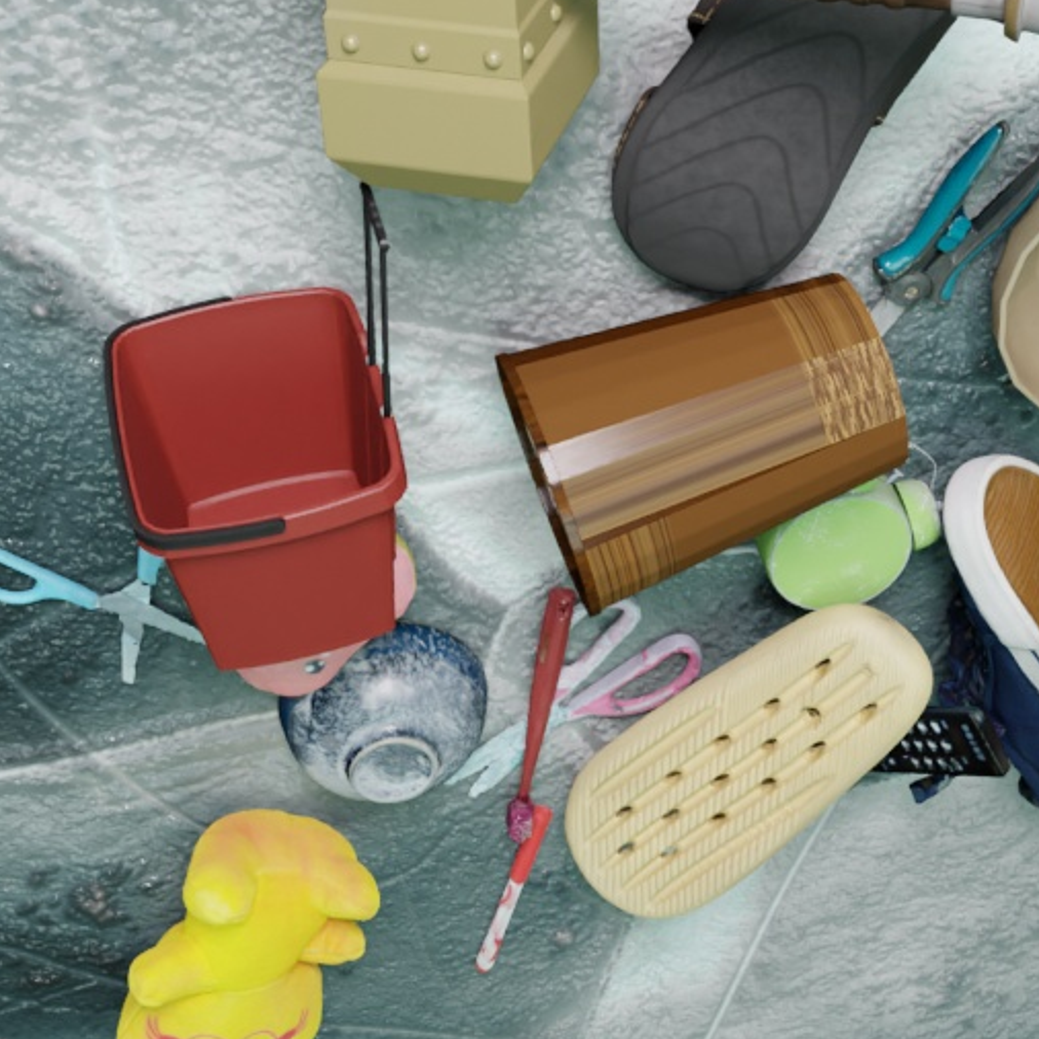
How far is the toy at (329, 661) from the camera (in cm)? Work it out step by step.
Edge pixels: (254, 688), (411, 552)
Physical size ≈ 10.6 cm
Size in pixels = √((411 - 254)² + (688 - 552)²) = 208 px
Focal length ≈ 1880 px
Depth = focal length · physical size / size in pixels = 1880 · 10.6 / 208 = 95.8 cm
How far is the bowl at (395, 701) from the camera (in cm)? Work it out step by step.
Edge pixels: (307, 774), (481, 662)
Physical size ≈ 11.2 cm
Size in pixels = √((481 - 307)² + (774 - 662)²) = 207 px
Depth = focal length · physical size / size in pixels = 1880 · 11.2 / 207 = 101.7 cm
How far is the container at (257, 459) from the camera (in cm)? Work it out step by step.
Edge pixels: (364, 189), (397, 616)
Physical size ≈ 18.8 cm
Size in pixels = √((397 - 364)² + (616 - 189)²) = 428 px
Depth = focal length · physical size / size in pixels = 1880 · 18.8 / 428 = 82.6 cm
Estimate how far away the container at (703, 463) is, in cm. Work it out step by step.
Edge pixels: (536, 487), (888, 354)
Physical size ≈ 18.1 cm
Size in pixels = √((888 - 536)² + (487 - 354)²) = 376 px
Depth = focal length · physical size / size in pixels = 1880 · 18.1 / 376 = 90.5 cm
